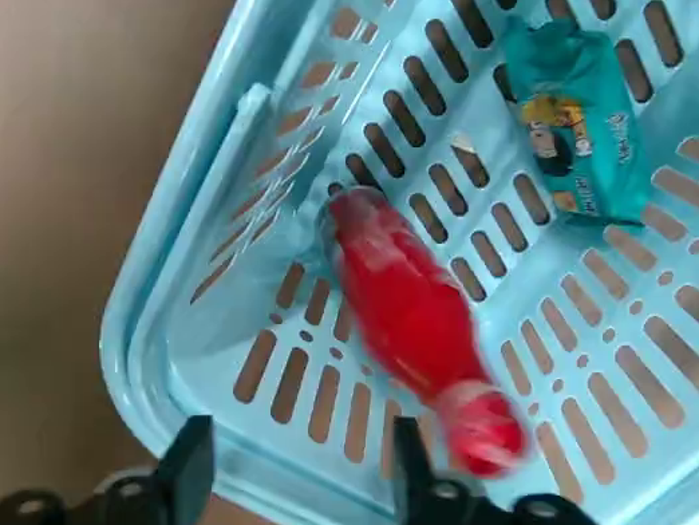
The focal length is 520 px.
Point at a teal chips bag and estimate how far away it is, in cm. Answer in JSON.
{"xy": [565, 78], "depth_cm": 25.5}
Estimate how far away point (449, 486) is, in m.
0.105
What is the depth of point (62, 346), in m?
0.411
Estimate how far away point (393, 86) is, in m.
0.296
